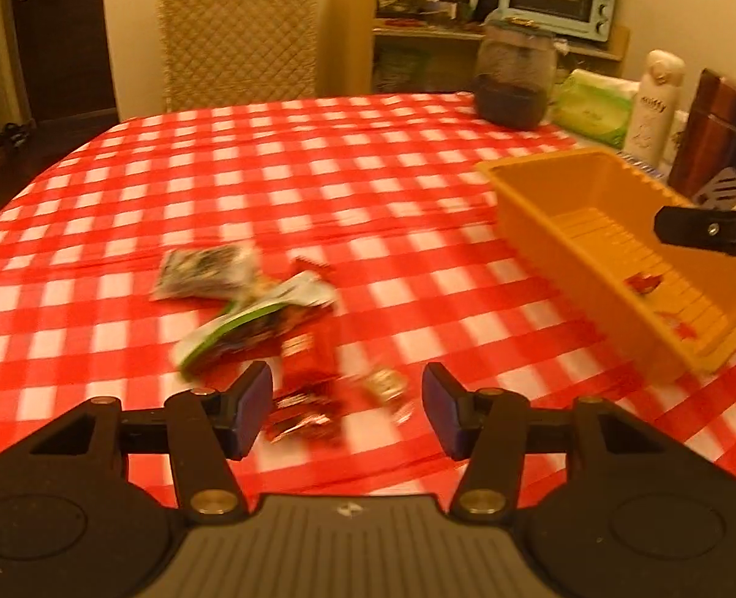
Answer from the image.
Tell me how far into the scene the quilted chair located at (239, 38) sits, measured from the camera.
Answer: 40.9 inches
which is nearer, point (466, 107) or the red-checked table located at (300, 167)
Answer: The red-checked table located at (300, 167)
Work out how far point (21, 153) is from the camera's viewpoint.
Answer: 82.6 inches
